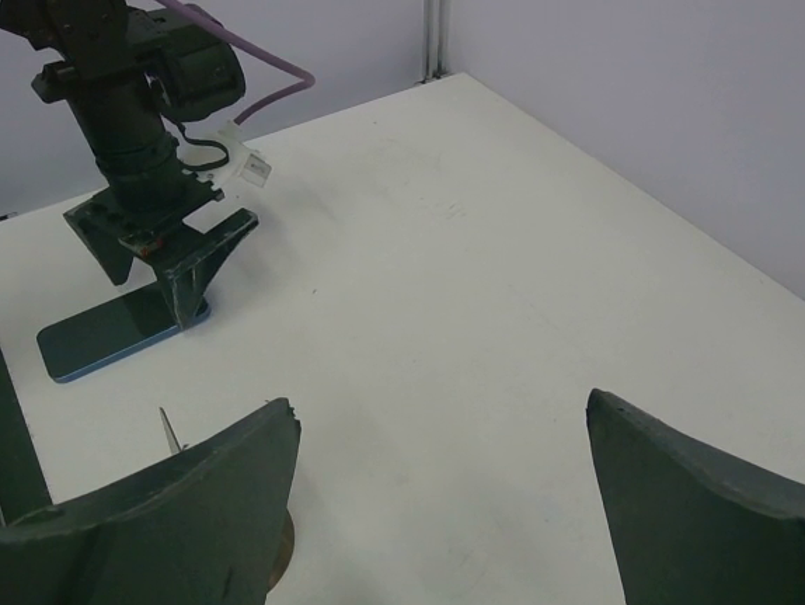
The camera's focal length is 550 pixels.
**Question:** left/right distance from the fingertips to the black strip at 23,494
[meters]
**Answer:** 0.33 m left

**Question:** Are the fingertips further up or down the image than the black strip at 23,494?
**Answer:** up

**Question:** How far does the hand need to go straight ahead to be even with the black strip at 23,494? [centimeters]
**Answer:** 9 cm

